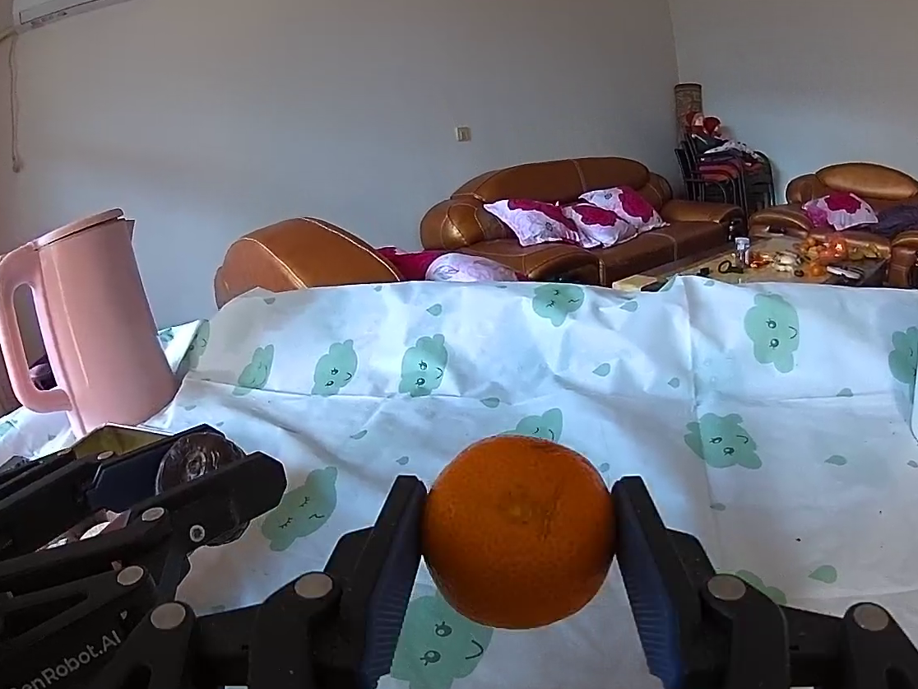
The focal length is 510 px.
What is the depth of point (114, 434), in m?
0.304
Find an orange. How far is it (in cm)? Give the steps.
Location: (520, 514)
Endpoints: (422, 532), (614, 532)
Size in pixels = 614 - 422 = 192 px
Actual size ~ 4.2 cm
Distance = focal length * actual size / size in pixels = 510 * 4.2 / 192 = 11.2 cm
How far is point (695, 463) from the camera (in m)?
0.271
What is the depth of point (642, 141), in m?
3.883
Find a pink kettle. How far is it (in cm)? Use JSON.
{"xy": [113, 373], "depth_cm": 38.6}
